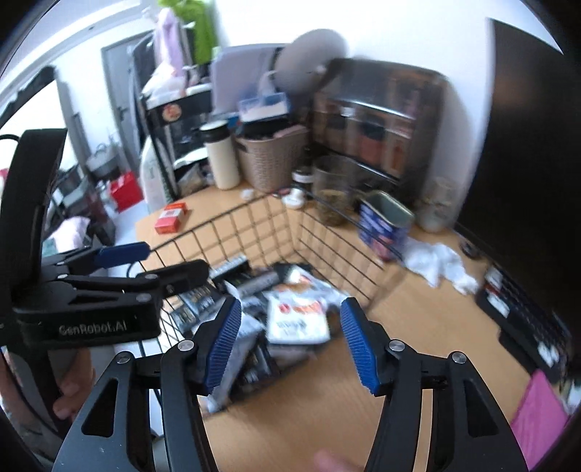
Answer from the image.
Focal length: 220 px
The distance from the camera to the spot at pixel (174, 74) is 44 centimetres.
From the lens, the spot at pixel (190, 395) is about 5 centimetres away.
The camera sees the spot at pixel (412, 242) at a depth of 38 centimetres.
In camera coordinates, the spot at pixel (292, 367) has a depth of 25 centimetres.
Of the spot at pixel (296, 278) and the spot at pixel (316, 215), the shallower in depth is the spot at pixel (296, 278).
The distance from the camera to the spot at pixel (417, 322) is 28 centimetres.
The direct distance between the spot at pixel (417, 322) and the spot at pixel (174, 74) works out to 81 centimetres.
